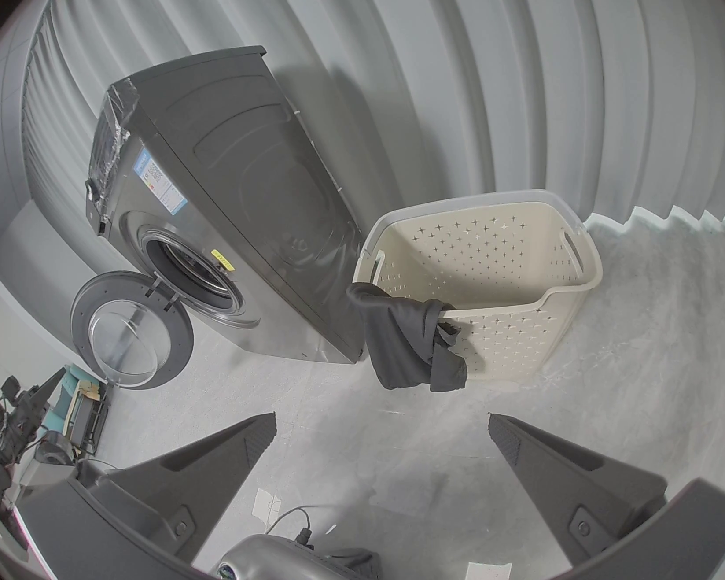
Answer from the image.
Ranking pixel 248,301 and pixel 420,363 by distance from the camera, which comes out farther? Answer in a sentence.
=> That's pixel 248,301.
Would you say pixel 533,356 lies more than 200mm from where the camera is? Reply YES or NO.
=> YES
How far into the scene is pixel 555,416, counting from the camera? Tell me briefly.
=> Maybe 365mm.
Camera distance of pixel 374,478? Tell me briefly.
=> Roughly 458mm from the viewpoint.
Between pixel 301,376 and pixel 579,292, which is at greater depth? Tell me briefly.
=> Probably pixel 301,376.
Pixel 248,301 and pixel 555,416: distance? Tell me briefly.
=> roughly 766mm
